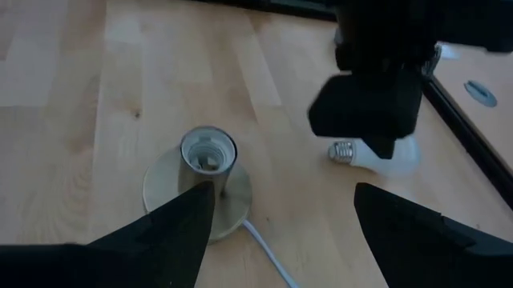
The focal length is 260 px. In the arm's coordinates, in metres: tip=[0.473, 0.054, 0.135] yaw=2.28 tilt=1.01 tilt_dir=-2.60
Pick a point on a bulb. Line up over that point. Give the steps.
Bulb: at (349, 151)
Spot straight below the gripper: (227, 262)
Gap right in the picture ≈ 0.132 m
Gap up in the picture ≈ 0.124 m
Picture right, in the arm's axes = (cos(yaw), sin(yaw)) = (cos(2.28), sin(2.28)) = (-0.651, 0.759)
Picture up, in the arm's axes = (-sin(yaw), cos(yaw)) = (-0.759, -0.651)
Move = gap right × picture right + gap up × picture up = 0.132 × (-0.651, 0.759) + 0.124 × (-0.759, -0.651) = (-0.180, 0.019) m
Goal = tip + move = (0.473, 0.054) + (-0.180, 0.019) = (0.293, 0.073) m
Distance to move = √((-0.180)² + 0.019²) = 0.181 m
Lined up before moving (within 0.02 m)? 0.181 ≥ 0.02, so no
